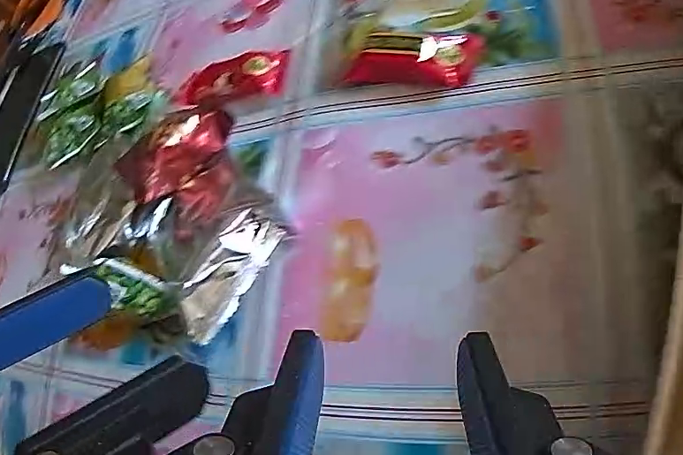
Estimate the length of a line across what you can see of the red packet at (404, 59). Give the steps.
Actual span ≈ 6.1 cm
Opposite edges: (352, 58), (477, 61)
Span in the image = √((477 - 352)² + (61 - 58)²) = 125 px
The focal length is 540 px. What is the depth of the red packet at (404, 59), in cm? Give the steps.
Depth = focal length × actual span / span in the image = 540 × 6.1 / 125 = 26.4 cm
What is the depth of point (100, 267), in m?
0.225
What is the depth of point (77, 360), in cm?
26.6
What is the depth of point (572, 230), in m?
0.204
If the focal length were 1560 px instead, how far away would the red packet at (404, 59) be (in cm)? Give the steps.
Depth = focal length × actual span / span in the image = 1560 × 6.1 / 125 = 76.1 cm
